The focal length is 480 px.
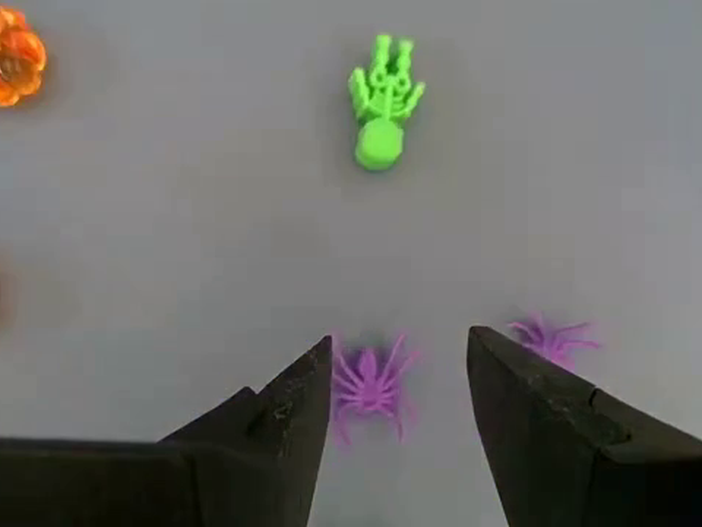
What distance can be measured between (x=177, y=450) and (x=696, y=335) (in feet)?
0.582

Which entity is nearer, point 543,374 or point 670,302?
point 543,374

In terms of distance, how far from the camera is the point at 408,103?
0.128 meters

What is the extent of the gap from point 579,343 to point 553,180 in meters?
0.051

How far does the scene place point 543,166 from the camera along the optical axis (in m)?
0.147

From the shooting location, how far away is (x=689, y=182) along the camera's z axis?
0.522 ft

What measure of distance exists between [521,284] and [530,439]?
7.5cm

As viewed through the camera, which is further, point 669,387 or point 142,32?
point 669,387

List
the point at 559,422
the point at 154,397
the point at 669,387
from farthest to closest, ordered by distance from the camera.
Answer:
the point at 669,387 → the point at 154,397 → the point at 559,422

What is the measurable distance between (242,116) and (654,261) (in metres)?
0.137

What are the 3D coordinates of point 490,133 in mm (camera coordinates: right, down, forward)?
(42, -39, 144)

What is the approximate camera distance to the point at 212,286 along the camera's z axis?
0.125 metres

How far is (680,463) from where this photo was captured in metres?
0.047

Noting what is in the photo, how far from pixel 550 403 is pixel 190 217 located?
0.096m

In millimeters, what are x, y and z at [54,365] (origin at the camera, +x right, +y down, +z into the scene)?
(-74, 25, 116)

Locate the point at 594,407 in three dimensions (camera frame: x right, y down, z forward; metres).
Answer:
(0.035, 0.021, 0.069)

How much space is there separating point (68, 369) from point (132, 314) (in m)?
0.020

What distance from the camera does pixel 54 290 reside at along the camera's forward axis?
0.117 m

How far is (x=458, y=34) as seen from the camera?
0.143m

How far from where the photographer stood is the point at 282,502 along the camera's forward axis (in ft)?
0.194

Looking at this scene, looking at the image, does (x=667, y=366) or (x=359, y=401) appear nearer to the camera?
(x=359, y=401)

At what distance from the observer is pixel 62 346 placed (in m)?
0.117

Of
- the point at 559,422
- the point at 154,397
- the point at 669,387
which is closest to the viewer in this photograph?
the point at 559,422
